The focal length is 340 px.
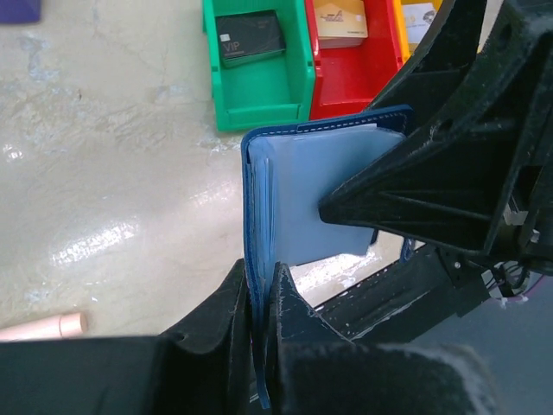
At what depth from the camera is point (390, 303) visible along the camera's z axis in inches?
19.22

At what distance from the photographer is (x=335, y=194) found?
16.4cm

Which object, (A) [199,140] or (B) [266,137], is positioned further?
(A) [199,140]

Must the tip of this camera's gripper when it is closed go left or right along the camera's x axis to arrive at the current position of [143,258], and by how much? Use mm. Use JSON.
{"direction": "left", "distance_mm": 165}

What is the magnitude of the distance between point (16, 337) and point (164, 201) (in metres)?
0.214

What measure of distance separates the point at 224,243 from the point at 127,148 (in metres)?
0.172

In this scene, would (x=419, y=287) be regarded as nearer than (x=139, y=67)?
No

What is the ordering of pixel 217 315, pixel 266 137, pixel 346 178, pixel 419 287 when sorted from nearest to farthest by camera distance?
pixel 217 315, pixel 266 137, pixel 346 178, pixel 419 287

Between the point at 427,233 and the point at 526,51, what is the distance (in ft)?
0.282

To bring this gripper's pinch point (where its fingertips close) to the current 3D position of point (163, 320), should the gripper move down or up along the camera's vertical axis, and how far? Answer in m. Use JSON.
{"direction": "down", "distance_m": 0.114}

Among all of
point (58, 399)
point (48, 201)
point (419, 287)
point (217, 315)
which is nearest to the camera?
point (58, 399)

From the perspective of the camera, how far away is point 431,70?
16.4cm

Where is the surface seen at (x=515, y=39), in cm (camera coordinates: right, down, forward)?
(6.6, -4.8, 9.5)

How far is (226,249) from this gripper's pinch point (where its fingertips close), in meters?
0.304

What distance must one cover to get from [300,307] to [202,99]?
1.346 feet

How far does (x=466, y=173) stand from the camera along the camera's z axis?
0.135 m

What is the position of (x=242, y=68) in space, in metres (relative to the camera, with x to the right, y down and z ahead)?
(-0.054, -0.193, 0.458)

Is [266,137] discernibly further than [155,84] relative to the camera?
No

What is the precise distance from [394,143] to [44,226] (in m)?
0.416

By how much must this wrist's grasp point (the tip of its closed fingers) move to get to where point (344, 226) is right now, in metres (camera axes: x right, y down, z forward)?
(0.042, -0.015, 0.033)

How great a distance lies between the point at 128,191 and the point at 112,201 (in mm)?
22

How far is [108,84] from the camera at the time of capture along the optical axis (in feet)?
1.382

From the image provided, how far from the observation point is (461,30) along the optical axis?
0.494 feet

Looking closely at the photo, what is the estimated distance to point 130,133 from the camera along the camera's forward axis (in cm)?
42.4

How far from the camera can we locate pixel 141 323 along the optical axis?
0.416m

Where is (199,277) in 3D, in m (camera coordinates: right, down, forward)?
(-0.107, 0.086, 0.435)

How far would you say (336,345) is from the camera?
0.110 ft
